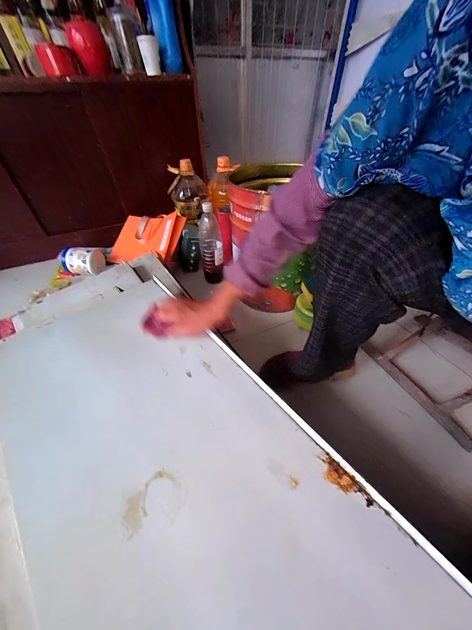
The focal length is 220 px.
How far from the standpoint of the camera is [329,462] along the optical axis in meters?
0.327

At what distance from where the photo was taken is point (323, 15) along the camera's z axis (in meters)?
1.133

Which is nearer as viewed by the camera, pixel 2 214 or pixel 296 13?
pixel 2 214

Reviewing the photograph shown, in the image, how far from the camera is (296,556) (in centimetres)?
33.1

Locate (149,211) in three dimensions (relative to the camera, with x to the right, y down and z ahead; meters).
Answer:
(-0.417, -0.499, 1.066)

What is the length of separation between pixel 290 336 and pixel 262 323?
0.096 m

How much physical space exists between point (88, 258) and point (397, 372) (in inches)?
41.33

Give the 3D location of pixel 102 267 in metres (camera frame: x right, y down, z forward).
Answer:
(-0.528, -0.189, 0.875)

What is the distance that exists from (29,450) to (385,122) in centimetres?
59.2

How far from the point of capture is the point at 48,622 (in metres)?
0.247

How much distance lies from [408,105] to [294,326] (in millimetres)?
575

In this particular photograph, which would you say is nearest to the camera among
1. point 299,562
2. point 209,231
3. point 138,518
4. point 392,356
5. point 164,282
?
point 138,518

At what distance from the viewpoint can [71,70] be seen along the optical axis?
693 mm

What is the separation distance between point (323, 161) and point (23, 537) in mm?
571

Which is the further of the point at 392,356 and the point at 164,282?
the point at 164,282

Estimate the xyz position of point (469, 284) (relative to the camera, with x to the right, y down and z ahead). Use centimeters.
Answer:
(22.0, -2.8, 20.8)

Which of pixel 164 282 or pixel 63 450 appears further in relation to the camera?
pixel 164 282

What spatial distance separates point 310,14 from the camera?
110.7 cm

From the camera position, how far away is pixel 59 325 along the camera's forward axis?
46.4cm

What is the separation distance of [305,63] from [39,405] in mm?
1956

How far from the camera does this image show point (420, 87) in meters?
0.145

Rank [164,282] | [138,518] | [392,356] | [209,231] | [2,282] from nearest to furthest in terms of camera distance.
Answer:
[138,518] → [392,356] → [164,282] → [209,231] → [2,282]

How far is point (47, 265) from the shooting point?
95.1 centimetres
